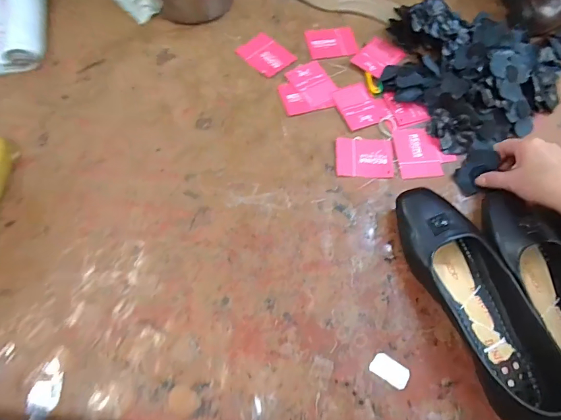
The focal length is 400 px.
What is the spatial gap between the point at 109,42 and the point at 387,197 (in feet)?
1.534

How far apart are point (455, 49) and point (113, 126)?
0.479 metres

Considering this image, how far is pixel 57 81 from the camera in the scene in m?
0.581

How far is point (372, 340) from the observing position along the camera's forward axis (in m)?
0.419

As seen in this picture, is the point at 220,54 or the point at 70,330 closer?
the point at 70,330

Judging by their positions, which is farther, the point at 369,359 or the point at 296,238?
the point at 296,238

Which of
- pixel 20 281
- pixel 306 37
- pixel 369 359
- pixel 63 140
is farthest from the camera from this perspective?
pixel 306 37

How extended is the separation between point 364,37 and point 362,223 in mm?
299

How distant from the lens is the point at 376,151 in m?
0.516

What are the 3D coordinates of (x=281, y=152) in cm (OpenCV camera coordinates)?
(0.2, -7.5, 52.4)

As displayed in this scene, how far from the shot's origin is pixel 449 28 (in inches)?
21.61

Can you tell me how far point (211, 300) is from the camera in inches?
17.51

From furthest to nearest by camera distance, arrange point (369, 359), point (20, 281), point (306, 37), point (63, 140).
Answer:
1. point (306, 37)
2. point (63, 140)
3. point (20, 281)
4. point (369, 359)

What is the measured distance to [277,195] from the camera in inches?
19.49

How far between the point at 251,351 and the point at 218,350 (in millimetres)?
34

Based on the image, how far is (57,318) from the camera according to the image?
0.452 m

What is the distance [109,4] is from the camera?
2.103 feet

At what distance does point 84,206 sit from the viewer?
0.504 m

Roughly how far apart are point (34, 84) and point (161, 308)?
0.369 meters

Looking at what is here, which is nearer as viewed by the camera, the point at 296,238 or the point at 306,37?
the point at 296,238

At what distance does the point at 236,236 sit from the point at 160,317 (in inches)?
4.69

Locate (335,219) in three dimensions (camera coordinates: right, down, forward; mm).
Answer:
(67, 12, 481)

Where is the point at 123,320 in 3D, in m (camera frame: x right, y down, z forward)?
(-0.166, 0.118, 0.443)
